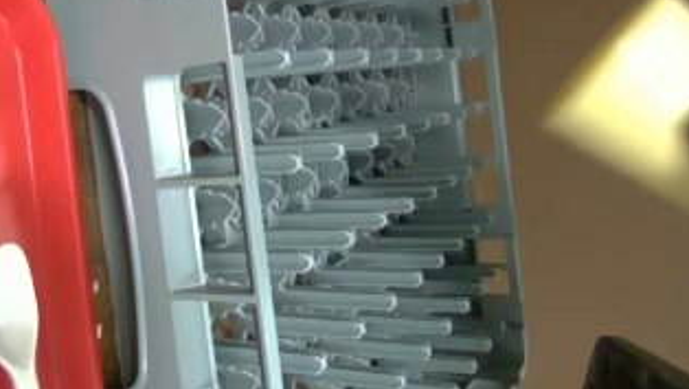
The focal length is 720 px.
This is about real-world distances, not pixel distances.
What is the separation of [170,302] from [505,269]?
0.49 m

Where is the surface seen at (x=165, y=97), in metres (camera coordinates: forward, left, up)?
(0.313, 0.081, 0.044)

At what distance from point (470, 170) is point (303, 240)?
0.34m

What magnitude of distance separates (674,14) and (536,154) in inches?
26.38

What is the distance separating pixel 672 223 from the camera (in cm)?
91.7

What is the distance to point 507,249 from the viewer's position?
750 millimetres

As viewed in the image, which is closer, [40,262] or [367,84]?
[40,262]

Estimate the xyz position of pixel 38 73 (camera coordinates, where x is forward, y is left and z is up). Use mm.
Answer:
(308, 141, 55)

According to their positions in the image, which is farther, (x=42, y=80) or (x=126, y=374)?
(x=126, y=374)

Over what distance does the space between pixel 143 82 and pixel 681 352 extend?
83.5cm

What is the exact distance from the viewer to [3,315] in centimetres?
28.9

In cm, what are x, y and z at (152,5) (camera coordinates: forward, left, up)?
(30.2, 8.5, 8.4)

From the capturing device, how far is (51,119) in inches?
12.25

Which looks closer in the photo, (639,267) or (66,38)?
(66,38)

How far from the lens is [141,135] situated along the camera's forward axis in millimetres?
316

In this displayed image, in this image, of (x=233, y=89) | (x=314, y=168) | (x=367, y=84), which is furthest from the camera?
(x=367, y=84)

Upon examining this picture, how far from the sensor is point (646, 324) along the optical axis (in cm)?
95.0

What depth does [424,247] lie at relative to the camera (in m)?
0.62

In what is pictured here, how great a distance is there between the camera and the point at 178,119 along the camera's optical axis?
315mm

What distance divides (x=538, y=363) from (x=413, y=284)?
0.56 metres

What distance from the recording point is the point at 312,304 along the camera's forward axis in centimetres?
48.9

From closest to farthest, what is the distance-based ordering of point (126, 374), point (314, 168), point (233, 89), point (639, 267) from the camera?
point (233, 89)
point (126, 374)
point (314, 168)
point (639, 267)

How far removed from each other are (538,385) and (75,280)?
82.4 centimetres
